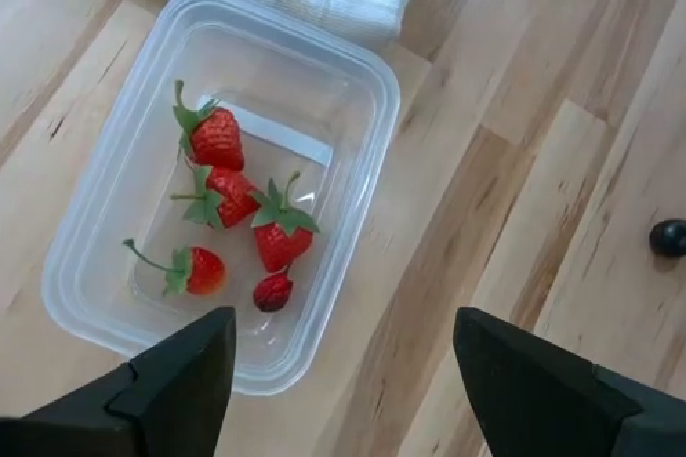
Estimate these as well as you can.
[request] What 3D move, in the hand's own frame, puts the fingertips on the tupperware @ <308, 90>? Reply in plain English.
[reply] In the end effector's own frame, reaching the tupperware @ <308, 90> takes a move of 1.4 centimetres to the left, 5.5 centimetres up and 19.2 centimetres forward.
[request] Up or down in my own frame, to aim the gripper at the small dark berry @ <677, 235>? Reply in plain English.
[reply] Move the gripper down.
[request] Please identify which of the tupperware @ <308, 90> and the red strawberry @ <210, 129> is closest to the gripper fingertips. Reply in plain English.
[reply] The red strawberry is the nearer one.
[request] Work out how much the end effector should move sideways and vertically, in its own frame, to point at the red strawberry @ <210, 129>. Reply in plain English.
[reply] Go 6.3 centimetres to the left and 3.7 centimetres up.
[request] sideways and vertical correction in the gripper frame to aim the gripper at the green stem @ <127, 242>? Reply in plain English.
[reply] To line the gripper up with the green stem @ <127, 242> in its own frame, it should move 11.0 centimetres to the left and 2.1 centimetres down.
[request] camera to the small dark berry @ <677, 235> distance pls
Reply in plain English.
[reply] 27.5 centimetres from the camera.
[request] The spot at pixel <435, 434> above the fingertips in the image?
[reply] No.
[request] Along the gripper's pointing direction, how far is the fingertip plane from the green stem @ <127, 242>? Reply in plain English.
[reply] 13.0 centimetres forward.
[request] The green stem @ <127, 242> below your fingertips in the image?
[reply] No.
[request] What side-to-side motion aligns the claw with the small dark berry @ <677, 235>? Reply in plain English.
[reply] I'd say 21.5 centimetres to the right.
